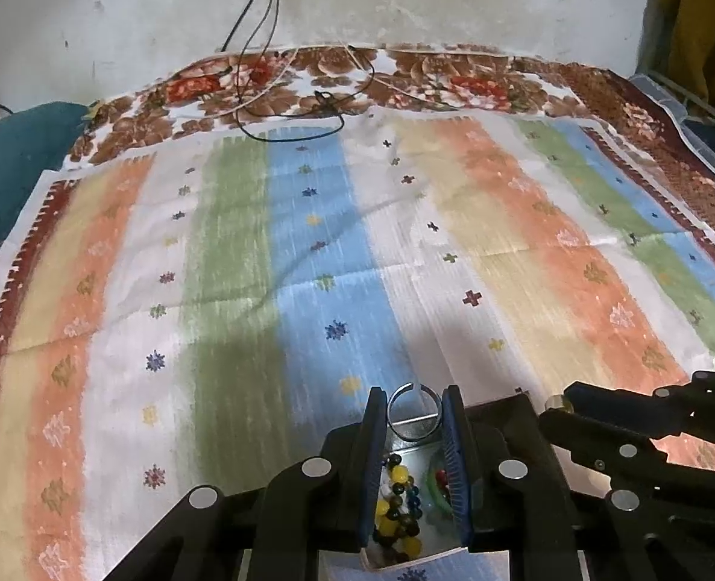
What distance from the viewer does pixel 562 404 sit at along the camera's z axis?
0.473ft

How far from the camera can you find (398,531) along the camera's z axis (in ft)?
0.718

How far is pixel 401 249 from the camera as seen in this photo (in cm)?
41.8

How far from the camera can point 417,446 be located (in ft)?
0.883

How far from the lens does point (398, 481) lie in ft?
0.807

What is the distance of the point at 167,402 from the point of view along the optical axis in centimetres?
29.4

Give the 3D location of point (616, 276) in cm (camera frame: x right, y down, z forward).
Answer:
(33.6, -2.2, 40.0)

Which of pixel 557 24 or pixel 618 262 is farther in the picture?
pixel 557 24

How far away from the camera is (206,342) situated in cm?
34.0

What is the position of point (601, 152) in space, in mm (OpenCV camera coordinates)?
(532, -323, 657)

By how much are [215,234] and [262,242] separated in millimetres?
68

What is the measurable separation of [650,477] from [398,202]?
1.422ft

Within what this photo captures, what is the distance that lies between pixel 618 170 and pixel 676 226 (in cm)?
18.8

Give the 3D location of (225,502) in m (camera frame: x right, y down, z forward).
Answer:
(-0.030, 0.044, 0.067)

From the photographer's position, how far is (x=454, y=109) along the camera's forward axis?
0.709 metres

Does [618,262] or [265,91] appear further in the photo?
[265,91]

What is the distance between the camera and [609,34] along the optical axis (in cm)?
78.3

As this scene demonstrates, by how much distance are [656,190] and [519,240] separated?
18.77 inches

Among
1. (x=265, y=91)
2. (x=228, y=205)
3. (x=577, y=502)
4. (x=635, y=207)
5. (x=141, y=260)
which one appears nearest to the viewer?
(x=577, y=502)

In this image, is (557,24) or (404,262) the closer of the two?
(404,262)

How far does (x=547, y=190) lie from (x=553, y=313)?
0.268m

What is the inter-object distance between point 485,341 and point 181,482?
30.1cm

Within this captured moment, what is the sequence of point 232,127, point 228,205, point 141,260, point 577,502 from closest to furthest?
point 577,502, point 141,260, point 228,205, point 232,127
